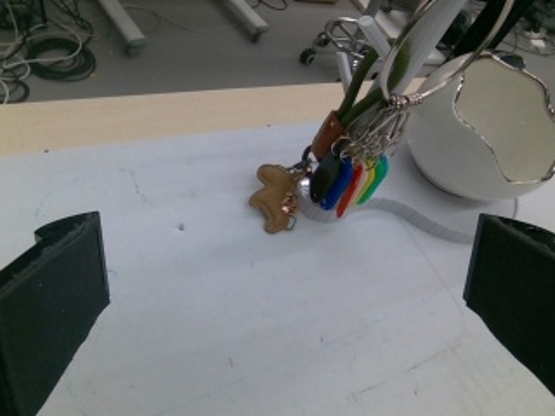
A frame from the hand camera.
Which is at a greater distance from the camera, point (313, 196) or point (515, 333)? Point (313, 196)
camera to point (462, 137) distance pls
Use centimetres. 31.0 centimeters
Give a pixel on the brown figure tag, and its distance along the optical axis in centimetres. (274, 200), 30.4 centimeters
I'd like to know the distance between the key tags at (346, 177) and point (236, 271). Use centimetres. 10.1 centimeters
